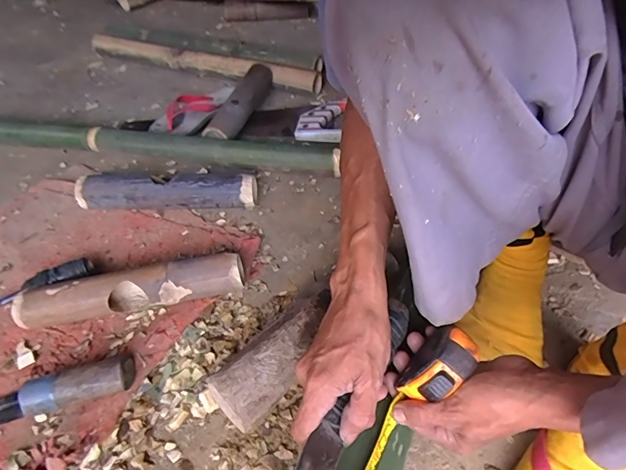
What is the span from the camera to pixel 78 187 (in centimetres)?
63.4

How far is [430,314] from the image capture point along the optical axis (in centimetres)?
34.9

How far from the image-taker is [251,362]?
41.7 cm

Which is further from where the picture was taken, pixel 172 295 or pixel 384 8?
pixel 172 295

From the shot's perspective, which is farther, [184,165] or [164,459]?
[184,165]

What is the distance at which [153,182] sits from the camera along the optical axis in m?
0.63

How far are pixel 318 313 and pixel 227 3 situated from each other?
98.7cm

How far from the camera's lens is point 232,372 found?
0.41 metres

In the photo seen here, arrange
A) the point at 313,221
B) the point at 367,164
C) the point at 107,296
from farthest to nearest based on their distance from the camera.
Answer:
1. the point at 313,221
2. the point at 107,296
3. the point at 367,164

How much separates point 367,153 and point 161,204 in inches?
15.47

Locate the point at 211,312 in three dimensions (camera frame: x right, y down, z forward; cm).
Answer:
(-13.1, 10.0, 53.5)

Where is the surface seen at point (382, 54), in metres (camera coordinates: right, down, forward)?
(0.029, -0.076, 0.175)

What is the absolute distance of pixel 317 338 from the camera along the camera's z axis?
0.34 meters

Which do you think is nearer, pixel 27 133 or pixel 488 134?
pixel 488 134

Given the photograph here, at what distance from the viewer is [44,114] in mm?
904

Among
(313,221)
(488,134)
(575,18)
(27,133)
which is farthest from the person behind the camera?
(27,133)

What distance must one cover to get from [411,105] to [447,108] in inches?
0.63

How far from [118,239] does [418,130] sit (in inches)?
21.59

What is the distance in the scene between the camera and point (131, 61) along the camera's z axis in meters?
1.02

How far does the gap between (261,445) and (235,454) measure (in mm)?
27

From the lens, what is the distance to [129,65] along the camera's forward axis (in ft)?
3.34

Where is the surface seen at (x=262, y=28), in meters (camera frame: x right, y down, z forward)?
(-0.132, -0.537, 1.078)

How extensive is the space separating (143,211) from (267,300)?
10.38 inches
